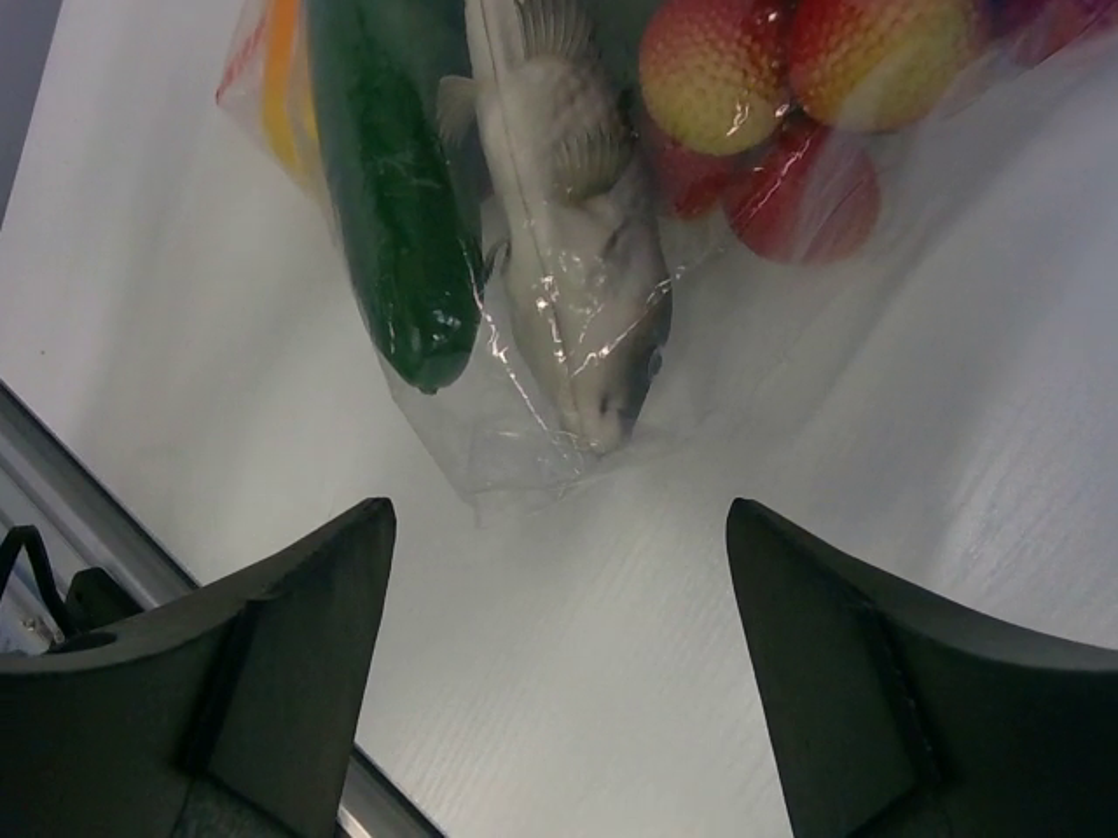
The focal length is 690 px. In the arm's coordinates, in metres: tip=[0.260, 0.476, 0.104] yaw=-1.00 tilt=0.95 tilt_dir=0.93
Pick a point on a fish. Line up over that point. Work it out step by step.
Fish: pixel (559, 229)
Spot straight below the gripper: (677, 483)
Error right in the image ≈ -0.006 m
Error up in the image ≈ 0.067 m
Image right, in the arm's axes = (cos(yaw), sin(yaw)) = (cos(-1.00), sin(-1.00)) = (0.540, -0.841)
Image up, in the arm's axes = (-sin(yaw), cos(yaw)) = (0.841, 0.540)
Move = error right * image right + error up * image up = -0.006 * (0.540, -0.841) + 0.067 * (0.841, 0.540) = (0.053, 0.041) m
Goal = tip + move = (0.260, 0.476) + (0.053, 0.041) = (0.313, 0.517) m
Length of the move = sqrt(0.053^2 + 0.041^2) = 0.067 m
Lined up before moving (within 0.02 m)? 0.067 >= 0.02, so no
